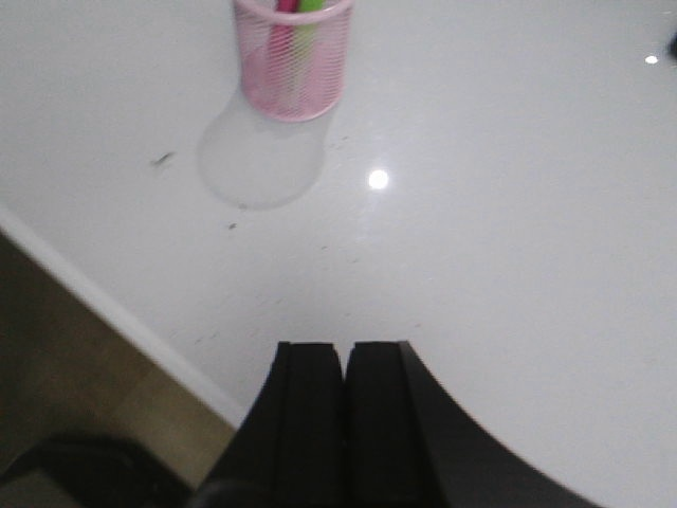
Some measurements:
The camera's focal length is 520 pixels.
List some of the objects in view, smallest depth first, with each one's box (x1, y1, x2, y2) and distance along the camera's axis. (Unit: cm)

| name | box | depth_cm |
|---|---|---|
| green pen | [289, 0, 325, 103] | 32.3 |
| pink mesh pen holder | [233, 0, 353, 122] | 34.4 |

